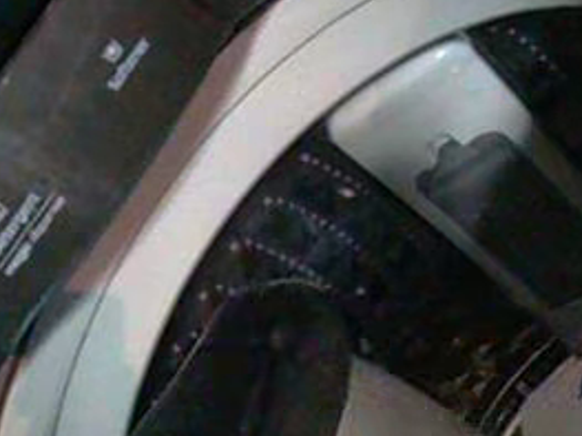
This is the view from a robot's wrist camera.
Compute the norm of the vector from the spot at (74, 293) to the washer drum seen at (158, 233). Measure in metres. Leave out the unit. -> 0.053
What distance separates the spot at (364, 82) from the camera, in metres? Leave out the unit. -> 0.499
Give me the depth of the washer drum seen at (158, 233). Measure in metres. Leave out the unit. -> 0.446
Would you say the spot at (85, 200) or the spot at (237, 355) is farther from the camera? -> spot at (85, 200)
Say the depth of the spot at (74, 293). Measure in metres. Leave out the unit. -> 0.412
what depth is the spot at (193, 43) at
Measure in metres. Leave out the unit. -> 0.373
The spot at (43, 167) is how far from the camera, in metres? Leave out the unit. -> 0.356
